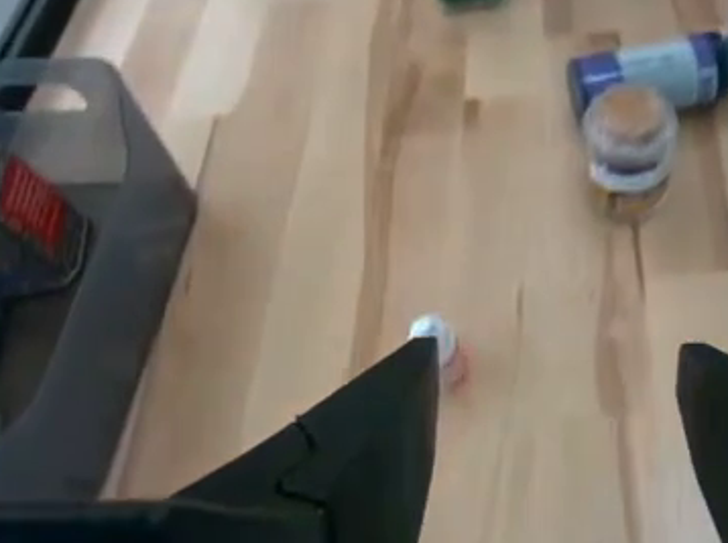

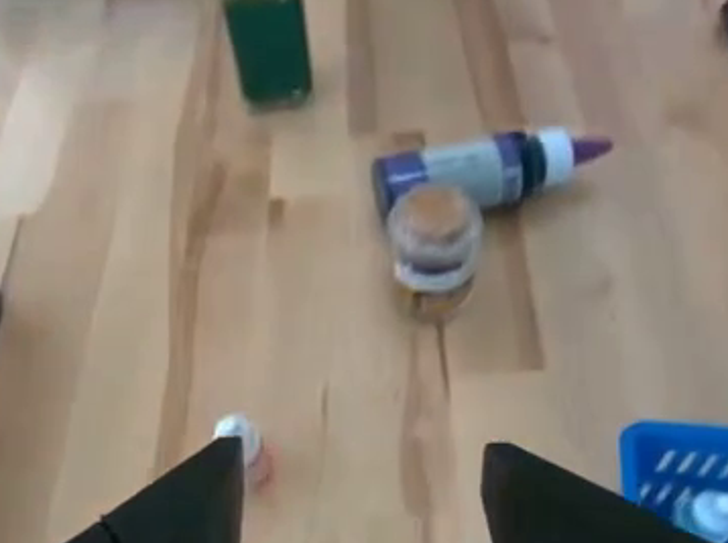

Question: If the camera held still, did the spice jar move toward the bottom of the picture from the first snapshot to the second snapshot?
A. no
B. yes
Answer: B. yes

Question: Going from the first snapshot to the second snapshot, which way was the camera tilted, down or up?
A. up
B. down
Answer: A. up

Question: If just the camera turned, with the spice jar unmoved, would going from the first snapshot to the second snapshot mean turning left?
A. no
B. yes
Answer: A. no

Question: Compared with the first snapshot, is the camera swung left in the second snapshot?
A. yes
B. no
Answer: B. no

